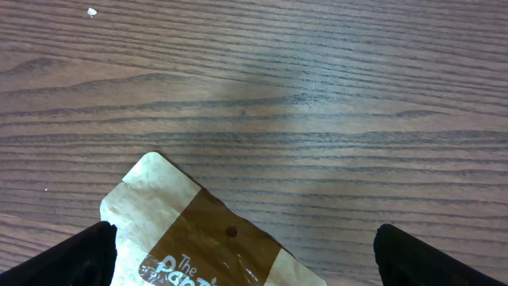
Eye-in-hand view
what in-plane offset gets the end effector aligned with the crinkled snack bag at pixel x=189, y=245 in the wrist cam view
(in millimetres) Use a full sentence. In the wrist camera view, aligning the jaws with the crinkled snack bag at pixel x=189, y=245 takes a move of 38 mm left and 52 mm down.
Give the along-axis distance from the fingertip plane to the crinkled snack bag at pixel x=189, y=245. (in millimetres) Use a full sentence. In the pointing direction, the distance still to close between the jaws and the crinkled snack bag at pixel x=189, y=245 is 45 mm.
